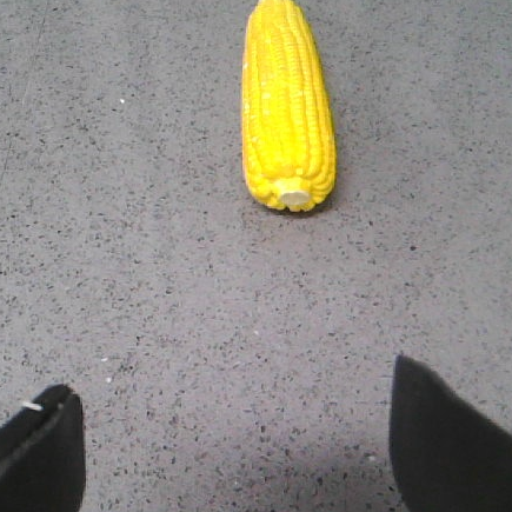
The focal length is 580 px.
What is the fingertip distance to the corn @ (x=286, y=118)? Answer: Estimated at 227 mm.
